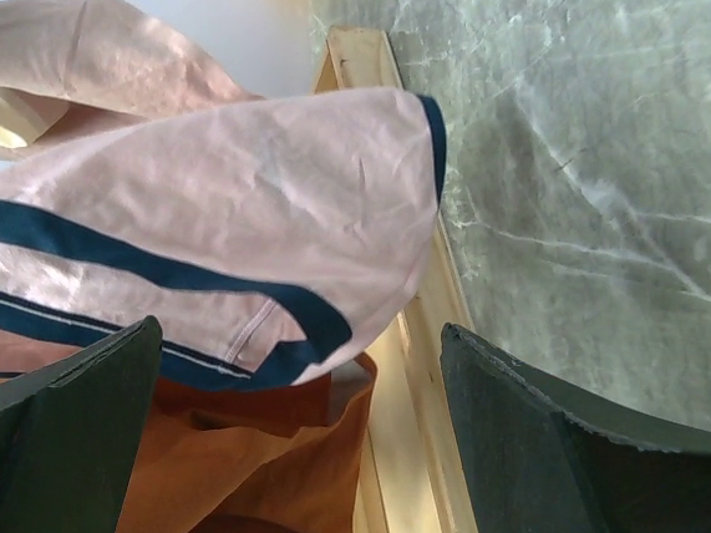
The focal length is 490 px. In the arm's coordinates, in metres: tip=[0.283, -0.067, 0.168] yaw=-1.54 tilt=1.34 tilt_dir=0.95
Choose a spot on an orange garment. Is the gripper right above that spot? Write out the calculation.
Orange garment: pixel (234, 475)
Going straight down, the gripper lands at: (686, 299)
Gap right in the image ≈ -0.069 m
Gap up in the image ≈ -0.095 m
Image right, in the arm's axes = (cos(yaw), sin(yaw)) = (cos(-1.54), sin(-1.54)) = (0.031, -1.000)
Image up, in the arm's axes = (-sin(yaw), cos(yaw)) = (1.000, 0.031)
Move = gap right × image right + gap up × image up = -0.069 × (0.031, -1.000) + (-0.095) × (1.000, 0.031) = (-0.097, 0.066) m
New position = tip + move = (0.283, -0.067) + (-0.097, 0.066) = (0.186, -0.001) m
Distance to move = √((-0.097)² + 0.066²) = 0.117 m
Lined up (within 0.02 m)? 0.117 ≥ 0.02, so no
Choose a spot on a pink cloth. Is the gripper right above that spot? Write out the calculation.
Pink cloth: pixel (247, 213)
Going straight down, the gripper lands at: (686, 299)
Gap right in the image ≈ -0.063 m
Gap up in the image ≈ 0.031 m
Image right, in the arm's axes = (cos(yaw), sin(yaw)) = (cos(-1.54), sin(-1.54)) = (0.031, -1.000)
Image up, in the arm's axes = (-sin(yaw), cos(yaw)) = (1.000, 0.031)
Move = gap right × image right + gap up × image up = -0.063 × (0.031, -1.000) + 0.031 × (1.000, 0.031) = (0.029, 0.064) m
New position = tip + move = (0.283, -0.067) + (0.029, 0.064) = (0.312, -0.003) m
Distance to move = √(0.029² + 0.064²) = 0.070 m
Lined up (within 0.02 m)? 0.070 ≥ 0.02, so no
